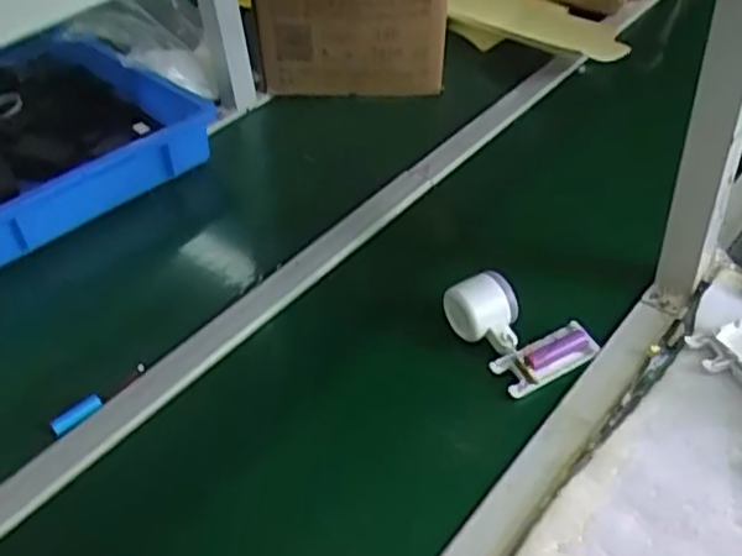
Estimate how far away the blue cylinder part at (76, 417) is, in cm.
73.2
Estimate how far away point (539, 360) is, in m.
0.721
